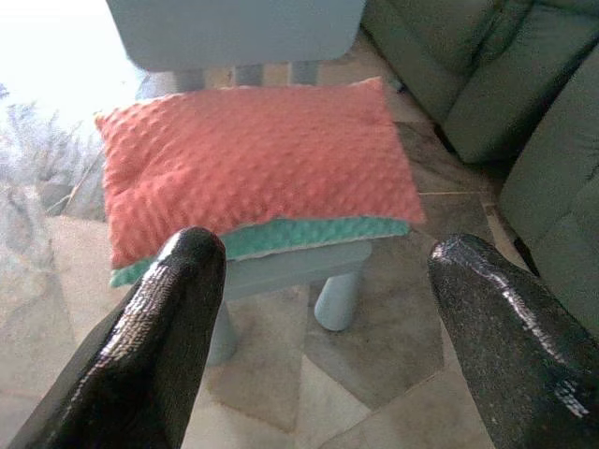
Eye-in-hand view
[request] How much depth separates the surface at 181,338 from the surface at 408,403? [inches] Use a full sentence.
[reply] The range offset of the surface at 408,403 beyond the surface at 181,338 is 27.2 inches.
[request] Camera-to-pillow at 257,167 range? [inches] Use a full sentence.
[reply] In camera coordinates, the pillow at 257,167 has a depth of 18.0 inches.
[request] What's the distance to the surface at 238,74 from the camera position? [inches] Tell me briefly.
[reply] The depth of the surface at 238,74 is 22.9 inches.
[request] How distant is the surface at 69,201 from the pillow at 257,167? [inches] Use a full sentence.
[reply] Measured point to point, the pillow at 257,167 and the surface at 69,201 are 28.3 inches apart.
